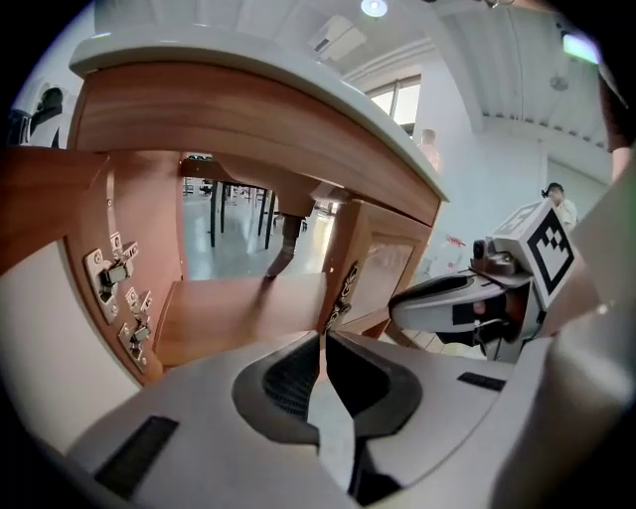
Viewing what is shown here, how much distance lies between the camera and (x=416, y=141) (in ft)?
6.959

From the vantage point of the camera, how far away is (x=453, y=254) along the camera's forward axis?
142.7cm

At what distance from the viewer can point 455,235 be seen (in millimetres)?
1861

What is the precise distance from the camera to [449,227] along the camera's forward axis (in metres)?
1.924
